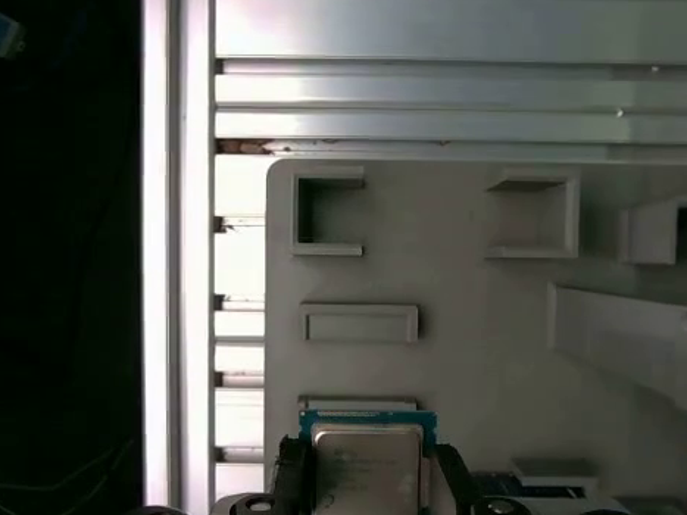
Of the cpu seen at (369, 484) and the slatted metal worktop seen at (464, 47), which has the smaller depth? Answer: cpu
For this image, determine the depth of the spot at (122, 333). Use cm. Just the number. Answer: 113.1
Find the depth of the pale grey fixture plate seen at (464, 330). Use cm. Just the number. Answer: 29.0
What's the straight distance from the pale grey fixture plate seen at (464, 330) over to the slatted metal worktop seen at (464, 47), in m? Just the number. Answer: 0.142
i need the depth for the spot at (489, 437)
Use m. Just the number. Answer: 0.291
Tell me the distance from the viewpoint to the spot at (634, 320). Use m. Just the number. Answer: 0.204
